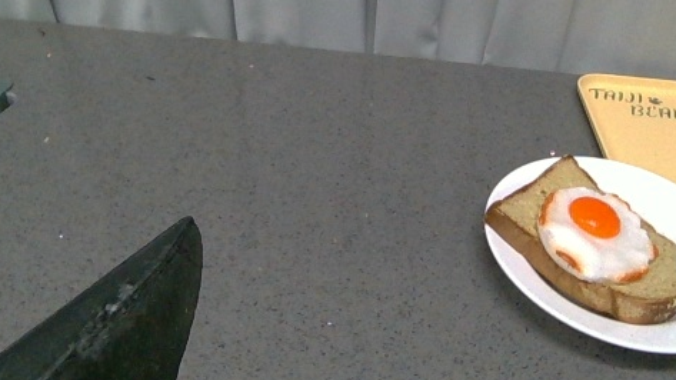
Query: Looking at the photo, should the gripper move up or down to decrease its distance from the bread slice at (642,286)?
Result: Down
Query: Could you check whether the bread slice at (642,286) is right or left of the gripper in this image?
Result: Right
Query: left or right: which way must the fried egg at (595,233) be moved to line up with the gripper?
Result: Left
